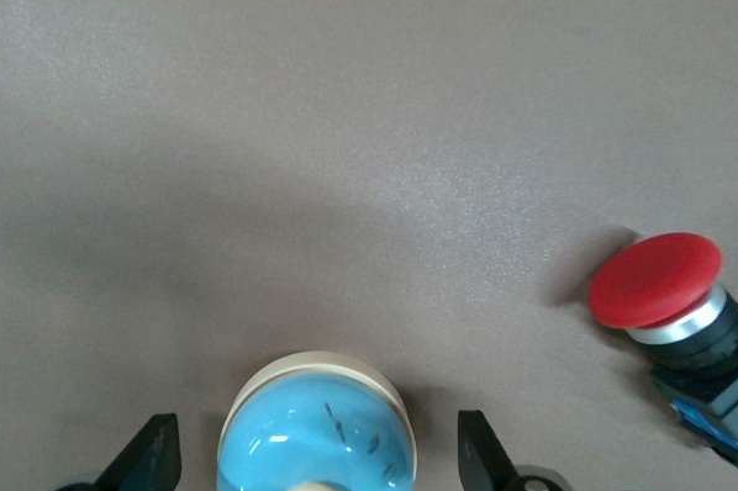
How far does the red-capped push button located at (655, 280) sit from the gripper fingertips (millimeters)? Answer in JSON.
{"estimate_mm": 115}
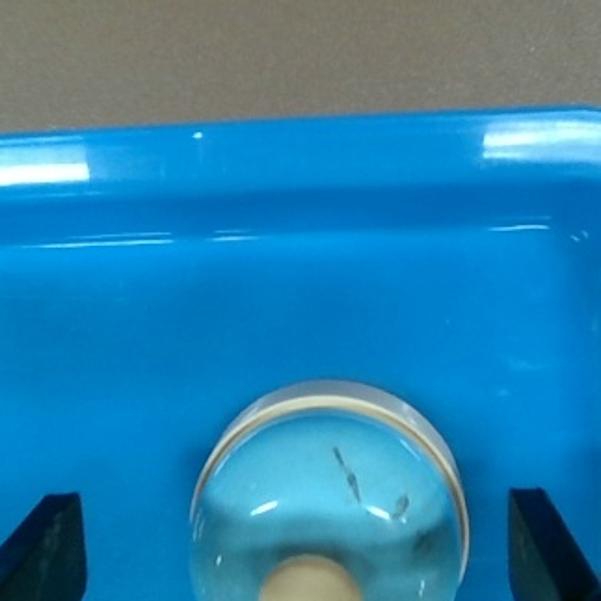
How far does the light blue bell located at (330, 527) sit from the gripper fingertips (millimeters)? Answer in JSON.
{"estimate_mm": 28}
